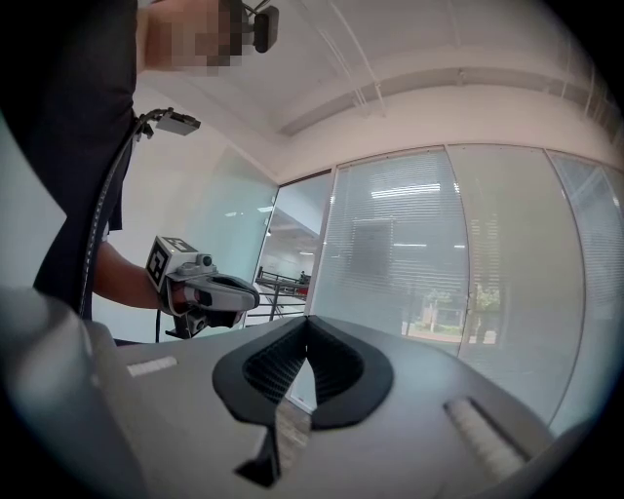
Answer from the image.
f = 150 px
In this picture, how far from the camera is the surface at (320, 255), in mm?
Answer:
Around 1140 millimetres.
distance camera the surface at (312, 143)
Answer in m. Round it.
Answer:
1.70 metres.
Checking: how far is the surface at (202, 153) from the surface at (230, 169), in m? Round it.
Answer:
My estimate is 0.35 metres.
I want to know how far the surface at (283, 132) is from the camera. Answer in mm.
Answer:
It's about 1999 millimetres away.
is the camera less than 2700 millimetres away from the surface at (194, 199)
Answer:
yep
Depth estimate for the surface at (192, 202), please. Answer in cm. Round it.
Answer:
It's about 113 centimetres away.
